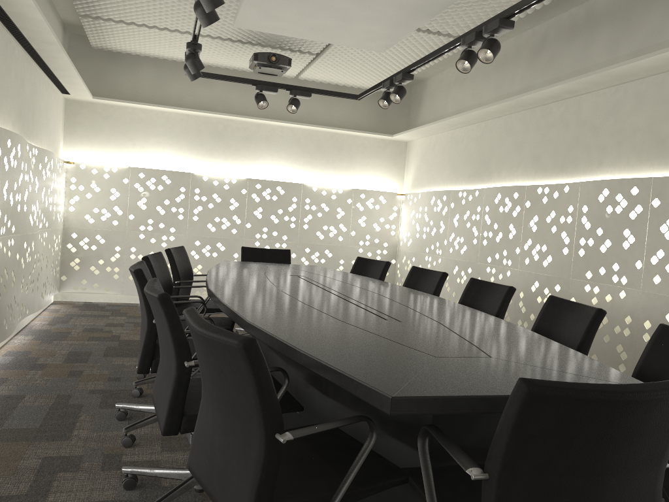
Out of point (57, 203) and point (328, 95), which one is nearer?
point (328, 95)

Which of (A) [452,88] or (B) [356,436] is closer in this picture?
(B) [356,436]

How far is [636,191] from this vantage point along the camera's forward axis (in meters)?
3.50

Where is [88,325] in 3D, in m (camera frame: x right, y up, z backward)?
(-2.03, -0.62, -4.79)

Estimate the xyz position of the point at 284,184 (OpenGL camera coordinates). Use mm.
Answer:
(-542, 727, -6287)

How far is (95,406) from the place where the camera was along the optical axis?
2.90 meters

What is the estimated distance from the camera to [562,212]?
4032 millimetres

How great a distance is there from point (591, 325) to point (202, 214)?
4.55 meters

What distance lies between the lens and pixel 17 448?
235 centimetres

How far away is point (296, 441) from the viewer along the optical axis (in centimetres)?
163

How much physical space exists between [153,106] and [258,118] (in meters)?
1.06

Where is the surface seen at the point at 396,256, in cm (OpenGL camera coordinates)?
(73, -6, -675)

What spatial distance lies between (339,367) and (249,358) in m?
0.29

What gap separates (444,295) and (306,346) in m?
4.11

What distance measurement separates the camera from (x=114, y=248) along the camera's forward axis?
5.85 m

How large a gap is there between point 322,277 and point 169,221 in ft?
9.43

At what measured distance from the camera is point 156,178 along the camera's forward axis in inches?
233

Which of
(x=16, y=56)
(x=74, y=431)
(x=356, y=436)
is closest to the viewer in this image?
(x=356, y=436)

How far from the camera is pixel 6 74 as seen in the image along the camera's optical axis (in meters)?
3.63

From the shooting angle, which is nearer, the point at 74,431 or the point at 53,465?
the point at 53,465

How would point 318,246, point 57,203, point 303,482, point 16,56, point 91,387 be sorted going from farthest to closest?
1. point 318,246
2. point 57,203
3. point 16,56
4. point 91,387
5. point 303,482

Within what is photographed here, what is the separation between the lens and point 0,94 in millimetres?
3527

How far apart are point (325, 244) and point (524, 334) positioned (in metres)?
4.44
